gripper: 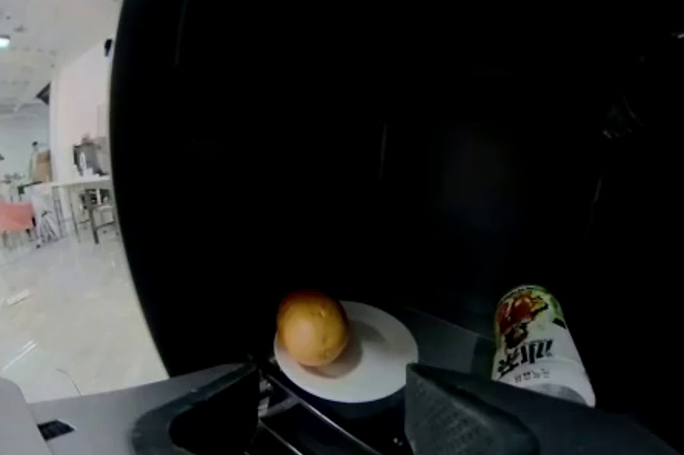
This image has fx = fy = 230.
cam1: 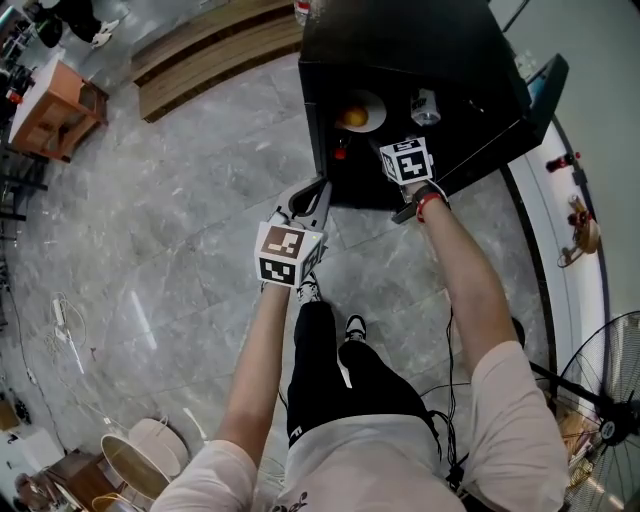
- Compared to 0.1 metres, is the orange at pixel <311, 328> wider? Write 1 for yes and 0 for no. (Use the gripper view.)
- 0
